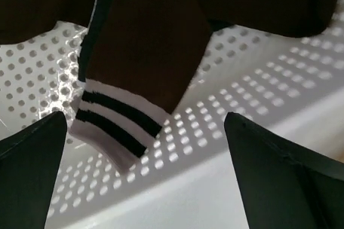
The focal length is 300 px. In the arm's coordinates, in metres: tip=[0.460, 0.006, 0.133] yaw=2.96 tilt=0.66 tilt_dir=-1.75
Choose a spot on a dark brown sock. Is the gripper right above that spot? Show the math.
Dark brown sock: at (150, 28)
Going straight down, the gripper lands at: (148, 88)
Offset right in the image ~ 0.001 m
Offset up in the image ~ 0.045 m
Image right, in the arm's axes = (cos(yaw), sin(yaw)) = (cos(2.96), sin(2.96)) = (-0.984, 0.181)
Image up, in the arm's axes = (-sin(yaw), cos(yaw)) = (-0.181, -0.984)
Move = offset right * image right + offset up * image up = 0.001 * (-0.984, 0.181) + 0.045 * (-0.181, -0.984) = (-0.009, -0.044) m
Target = tip + move = (0.460, 0.006) + (-0.009, -0.044) = (0.451, -0.038) m
Distance to move = sqrt((-0.009)**2 + (-0.044)**2) = 0.045 m
Lined up (within 0.02 m)? 0.045 >= 0.02, so no
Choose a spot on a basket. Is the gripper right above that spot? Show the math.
Basket: at (249, 87)
Going straight down, the gripper lands at: (148, 88)
Offset right in the image ~ 0.079 m
Offset up in the image ~ -0.001 m
Image right, in the arm's axes = (cos(yaw), sin(yaw)) = (cos(2.96), sin(2.96)) = (-0.984, 0.181)
Image up, in the arm's axes = (-sin(yaw), cos(yaw)) = (-0.181, -0.984)
Move = offset right * image right + offset up * image up = 0.079 * (-0.984, 0.181) + (-0.001) * (-0.181, -0.984) = (-0.078, 0.015) m
Target = tip + move = (0.460, 0.006) + (-0.078, 0.015) = (0.382, 0.021) m
Distance to move = sqrt((-0.078)**2 + 0.015**2) = 0.079 m
Lined up (within 0.02 m)? 0.079 >= 0.02, so no
